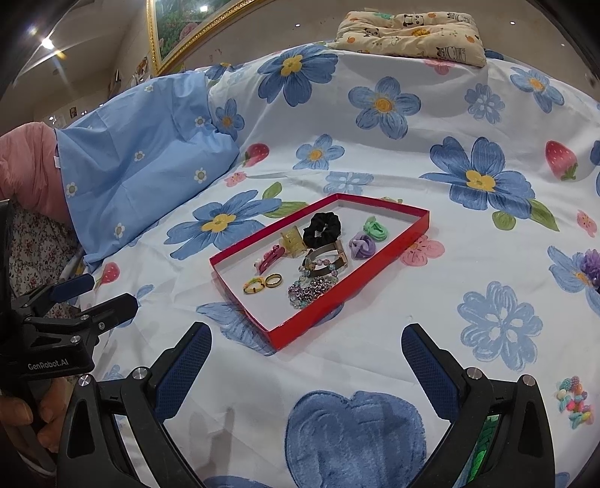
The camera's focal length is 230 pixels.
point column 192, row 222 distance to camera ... 53.8 centimeters
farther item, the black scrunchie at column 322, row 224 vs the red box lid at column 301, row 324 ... the black scrunchie
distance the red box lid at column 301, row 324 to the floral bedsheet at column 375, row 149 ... 49.5 centimeters
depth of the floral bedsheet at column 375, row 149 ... 52.6 centimeters
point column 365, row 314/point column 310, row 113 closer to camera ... point column 365, row 314
